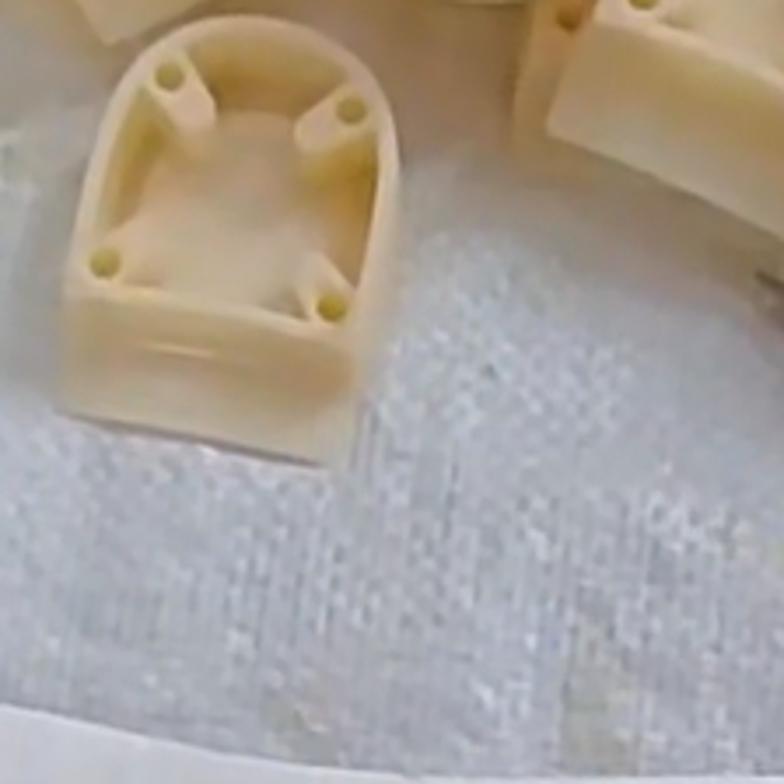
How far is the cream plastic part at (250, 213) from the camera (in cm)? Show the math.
Opposite edges: (230, 16), (230, 448)
Actual size ≈ 6.5 cm
Size in pixels = 448 − 16 = 432 px
Focal length ≈ 2070 px
Distance from the camera = focal length × actual size ÷ size in pixels = 2070 × 6.5 ÷ 432 = 31.1 cm
